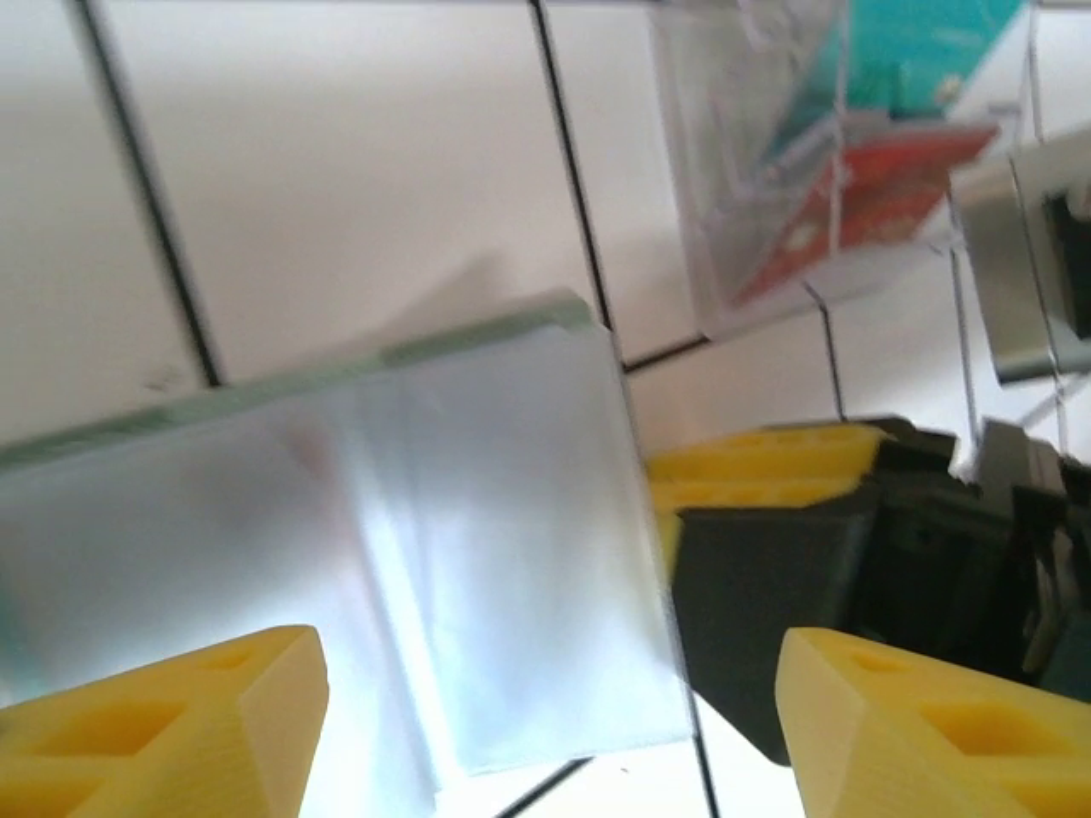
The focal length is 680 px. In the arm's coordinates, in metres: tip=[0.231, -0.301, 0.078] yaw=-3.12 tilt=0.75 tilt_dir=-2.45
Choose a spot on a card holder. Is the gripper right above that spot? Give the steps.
Card holder: pixel (461, 546)
Where the gripper would land: (374, 564)
Offset right in the image: about 0.019 m
Offset up in the image: about 0.003 m
Image right, in the arm's axes = (cos(yaw), sin(yaw)) = (cos(-3.12), sin(-3.12)) = (-1.000, -0.022)
Image up, in the arm's axes = (-sin(yaw), cos(yaw)) = (0.022, -1.000)
Move = offset right * image right + offset up * image up = 0.019 * (-1.000, -0.022) + 0.003 * (0.022, -1.000) = (-0.019, -0.003) m
New position = tip + move = (0.231, -0.301) + (-0.019, -0.003) = (0.212, -0.304) m
Length of the move = sqrt((-0.019)^2 + (-0.003)^2) = 0.019 m
Lined up (within 0.02 m)? 0.019 < 0.02, so yes
